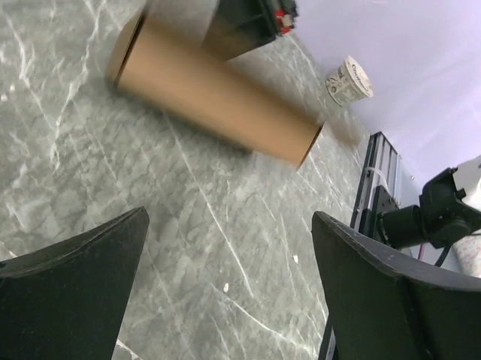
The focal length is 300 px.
From the end effector fingertips to the plain brown cardboard paper box at pixel (155, 64) it is 5.7 inches.
